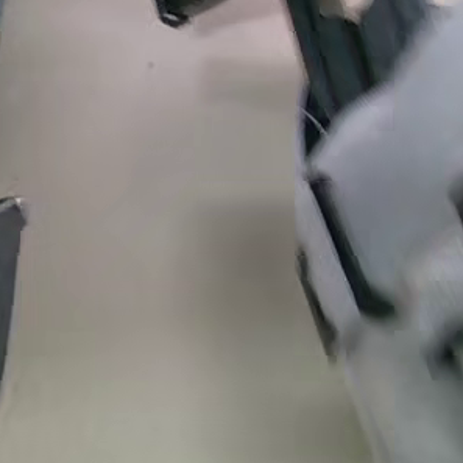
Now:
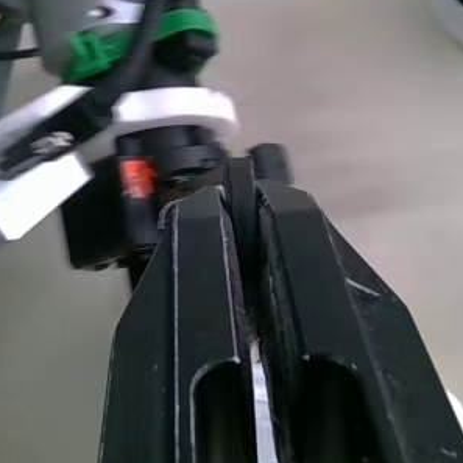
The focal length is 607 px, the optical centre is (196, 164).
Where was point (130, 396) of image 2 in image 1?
on the gripper
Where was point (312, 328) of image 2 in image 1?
on the gripper
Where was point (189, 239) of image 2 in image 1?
on the gripper
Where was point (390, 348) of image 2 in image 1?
on the gripper
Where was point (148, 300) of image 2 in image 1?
on the gripper
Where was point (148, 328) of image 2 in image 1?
on the gripper
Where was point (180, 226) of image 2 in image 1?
on the gripper
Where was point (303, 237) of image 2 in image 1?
on the gripper
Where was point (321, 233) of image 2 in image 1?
on the gripper
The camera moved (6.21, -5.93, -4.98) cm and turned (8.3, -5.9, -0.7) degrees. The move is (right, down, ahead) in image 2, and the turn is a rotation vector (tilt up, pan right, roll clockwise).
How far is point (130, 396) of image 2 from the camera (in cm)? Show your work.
Match in image 1: it moves with the camera, so can't triangulate
Depth by eye ≈ 6.1 cm
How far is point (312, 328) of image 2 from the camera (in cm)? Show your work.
Match in image 1: it moves with the camera, so can't triangulate
Depth by eye ≈ 6.3 cm
